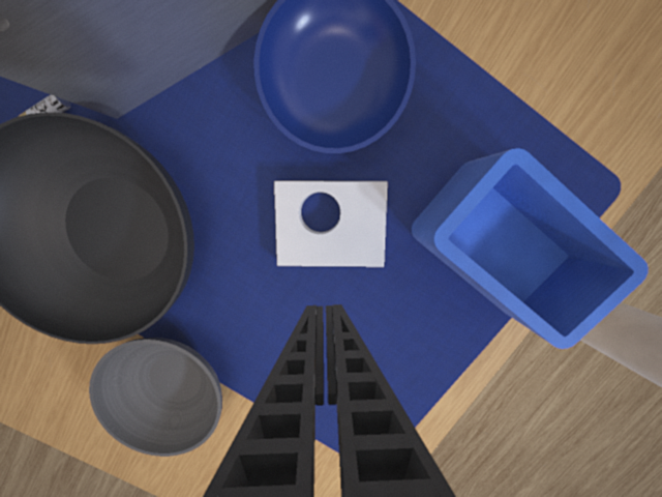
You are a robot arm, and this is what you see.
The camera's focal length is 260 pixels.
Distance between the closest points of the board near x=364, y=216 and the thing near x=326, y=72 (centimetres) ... 2
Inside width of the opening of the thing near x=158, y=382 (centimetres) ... 9
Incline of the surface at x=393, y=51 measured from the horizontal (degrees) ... 50
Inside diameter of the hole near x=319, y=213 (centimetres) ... 3
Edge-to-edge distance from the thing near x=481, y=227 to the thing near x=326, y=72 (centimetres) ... 6
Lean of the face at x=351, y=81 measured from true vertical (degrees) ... 90
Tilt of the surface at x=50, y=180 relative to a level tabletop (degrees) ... 31
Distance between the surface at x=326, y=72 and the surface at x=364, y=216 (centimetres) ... 10
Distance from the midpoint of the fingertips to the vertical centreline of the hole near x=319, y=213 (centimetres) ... 3
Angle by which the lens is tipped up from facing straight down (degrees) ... 11
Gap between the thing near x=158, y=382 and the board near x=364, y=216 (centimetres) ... 9
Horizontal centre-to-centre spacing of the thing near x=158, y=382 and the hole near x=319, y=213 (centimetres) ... 19
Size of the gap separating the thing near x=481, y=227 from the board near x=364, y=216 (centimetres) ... 2
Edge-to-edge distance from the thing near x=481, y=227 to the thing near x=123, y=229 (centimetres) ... 15
